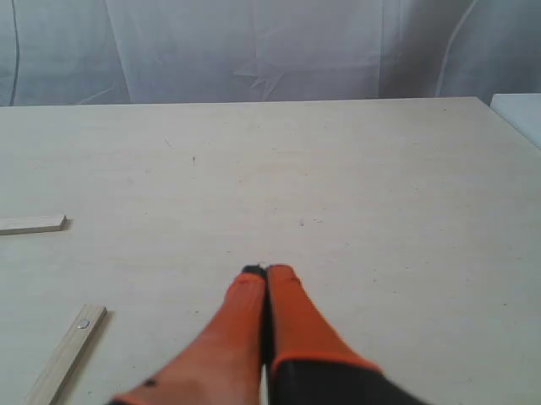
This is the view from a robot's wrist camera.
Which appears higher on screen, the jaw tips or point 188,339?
In the frame, the jaw tips appear higher than point 188,339.
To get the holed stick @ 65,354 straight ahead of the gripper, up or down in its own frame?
You'd move down.
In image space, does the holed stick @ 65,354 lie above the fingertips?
No.
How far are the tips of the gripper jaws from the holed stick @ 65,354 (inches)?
Around 9.7 in, I'd say.
